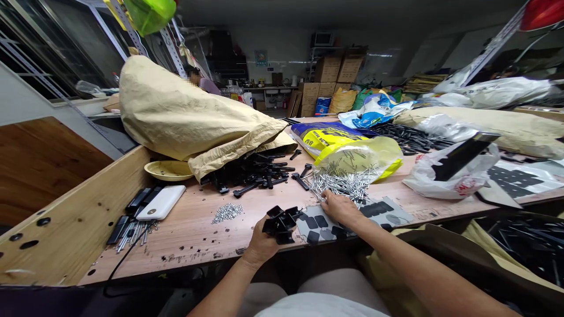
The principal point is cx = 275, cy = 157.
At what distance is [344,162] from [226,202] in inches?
21.33

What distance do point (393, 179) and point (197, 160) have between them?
0.748 metres

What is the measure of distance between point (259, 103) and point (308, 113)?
1.494 meters

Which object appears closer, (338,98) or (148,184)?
(148,184)

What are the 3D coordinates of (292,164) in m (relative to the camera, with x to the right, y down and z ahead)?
(0.080, 0.045, 0.636)

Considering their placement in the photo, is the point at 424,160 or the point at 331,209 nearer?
the point at 331,209

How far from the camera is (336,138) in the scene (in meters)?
0.545

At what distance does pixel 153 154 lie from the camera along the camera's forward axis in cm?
54.6

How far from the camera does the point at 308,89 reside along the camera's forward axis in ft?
7.604

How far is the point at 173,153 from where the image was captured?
20.20 inches

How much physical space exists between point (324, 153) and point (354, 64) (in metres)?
2.472

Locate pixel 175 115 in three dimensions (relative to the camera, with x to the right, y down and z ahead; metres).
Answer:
(-0.324, -0.178, 0.450)

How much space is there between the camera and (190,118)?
44.5 cm

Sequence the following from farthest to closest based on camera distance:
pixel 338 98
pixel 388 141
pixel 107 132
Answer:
pixel 338 98
pixel 107 132
pixel 388 141

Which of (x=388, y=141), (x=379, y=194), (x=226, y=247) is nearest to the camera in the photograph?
(x=226, y=247)

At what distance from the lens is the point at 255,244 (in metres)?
0.262

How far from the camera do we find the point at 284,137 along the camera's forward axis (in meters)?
0.691

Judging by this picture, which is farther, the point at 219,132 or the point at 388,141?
the point at 388,141

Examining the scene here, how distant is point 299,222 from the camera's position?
0.384m

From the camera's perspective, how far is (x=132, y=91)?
0.461 metres

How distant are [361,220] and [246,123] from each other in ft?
1.501

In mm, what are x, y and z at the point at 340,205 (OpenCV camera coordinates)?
(165, 163, 349)

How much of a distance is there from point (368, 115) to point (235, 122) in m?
1.122
